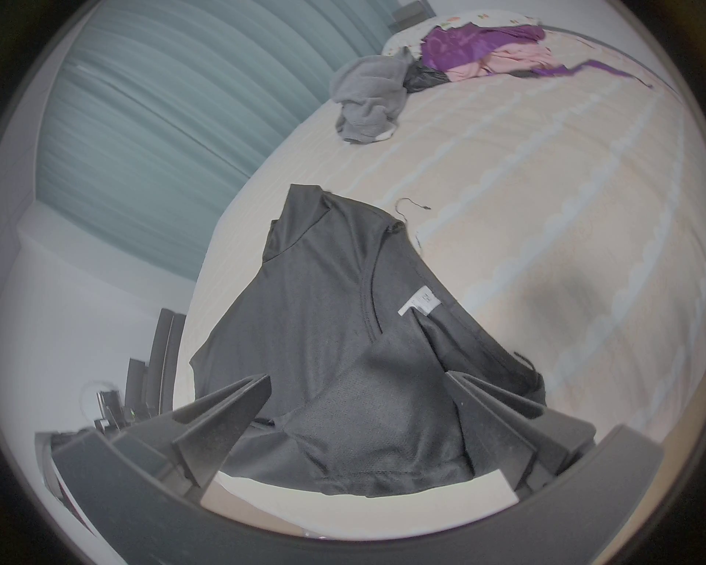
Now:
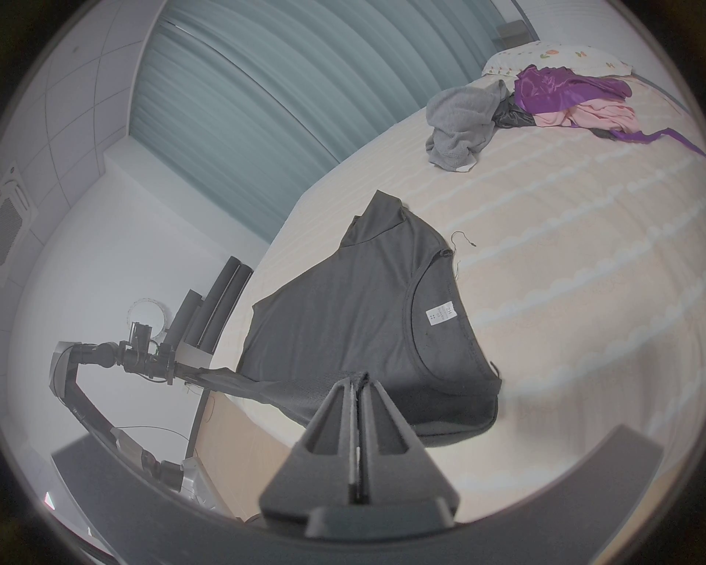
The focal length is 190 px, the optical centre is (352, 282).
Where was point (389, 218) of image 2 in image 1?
[311, 210]
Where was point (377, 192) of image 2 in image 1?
[291, 186]
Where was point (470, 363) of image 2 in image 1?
[487, 363]
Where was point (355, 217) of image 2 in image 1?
[273, 222]
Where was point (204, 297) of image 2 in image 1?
[147, 362]
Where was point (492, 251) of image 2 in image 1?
[453, 209]
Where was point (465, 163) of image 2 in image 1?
[384, 130]
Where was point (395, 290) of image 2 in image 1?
[344, 295]
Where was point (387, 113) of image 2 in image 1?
[290, 116]
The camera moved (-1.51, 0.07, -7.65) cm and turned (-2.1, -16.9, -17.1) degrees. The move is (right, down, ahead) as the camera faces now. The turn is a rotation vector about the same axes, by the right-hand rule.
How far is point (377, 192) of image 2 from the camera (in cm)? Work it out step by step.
Match in image 1: (291, 186)
Lens distortion: too large to triangulate
Depth ≈ 40.6 cm
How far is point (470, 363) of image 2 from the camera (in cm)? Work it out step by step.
Match in image 1: (487, 363)
Lens distortion: too large to triangulate
Depth ≈ 15.5 cm
